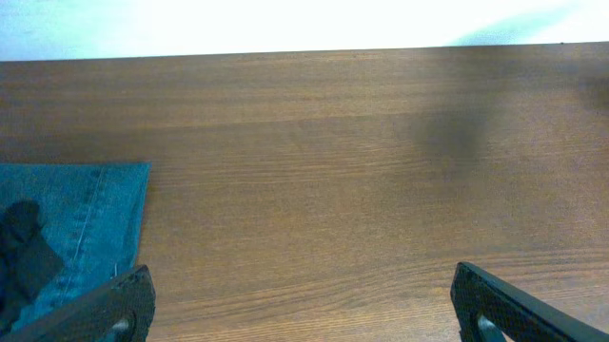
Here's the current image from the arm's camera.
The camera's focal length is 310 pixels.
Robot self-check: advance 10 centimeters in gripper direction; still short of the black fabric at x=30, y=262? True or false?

True.

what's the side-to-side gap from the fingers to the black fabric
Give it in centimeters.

left: 27.9

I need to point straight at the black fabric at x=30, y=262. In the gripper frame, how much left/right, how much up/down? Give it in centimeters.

left: 27.9 / down: 14.8

